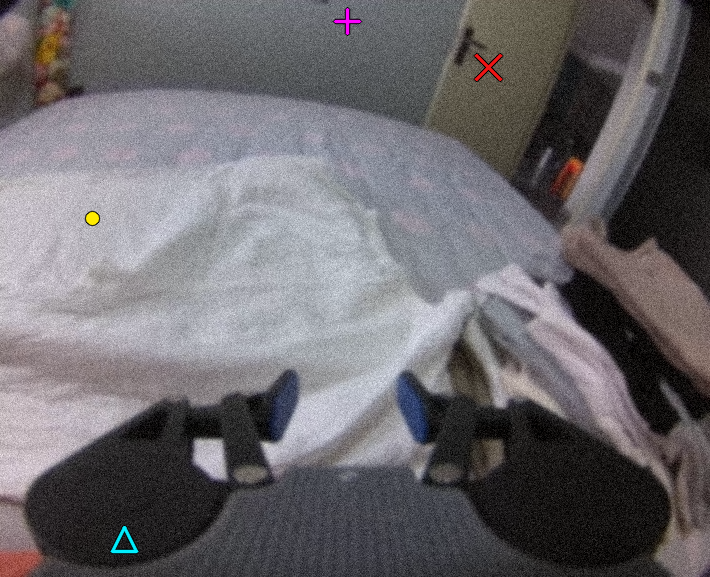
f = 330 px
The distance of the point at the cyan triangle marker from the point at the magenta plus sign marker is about 2.081 metres.
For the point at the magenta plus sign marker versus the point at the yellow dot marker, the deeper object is the point at the magenta plus sign marker.
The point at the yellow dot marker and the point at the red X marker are 2.118 metres apart.
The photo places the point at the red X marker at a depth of 1.526 metres.
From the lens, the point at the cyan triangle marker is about 0.032 metres away.
